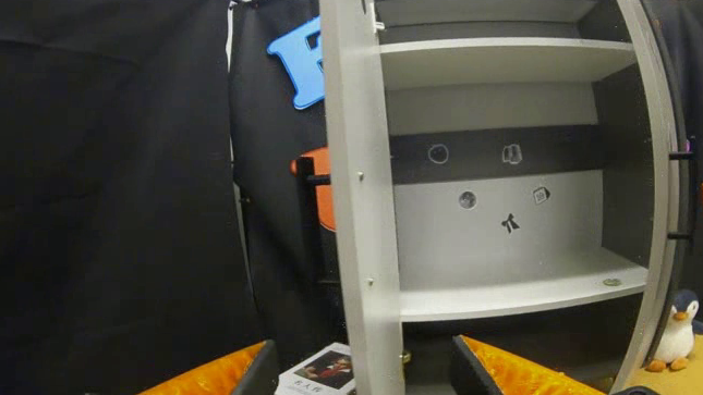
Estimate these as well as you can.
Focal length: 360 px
Does pixel 429,311 or pixel 571,124 sit farther from the camera?
(1) pixel 571,124
(2) pixel 429,311
1
How much distance separates the camera from pixel 544,139?
(1) 390.5 centimetres
(2) 212.6 centimetres
(3) 63.0 centimetres
(4) 115.7 centimetres
3
How far off is pixel 425,249 from whoever took this picture?
(1) 113.0 centimetres
(2) 41.8 centimetres
(3) 68.7 centimetres
3
Pixel 161,63 is how far from the camera?
(1) 273.9 centimetres
(2) 144.2 centimetres
(3) 75.9 centimetres
3
Give the depth of pixel 179,120 relative to the camera.
(1) 172.7 centimetres
(2) 84.1 centimetres
2
How far away does pixel 511,189 sit from the point where this was shot?
(1) 115.8 centimetres
(2) 65.0 centimetres
2
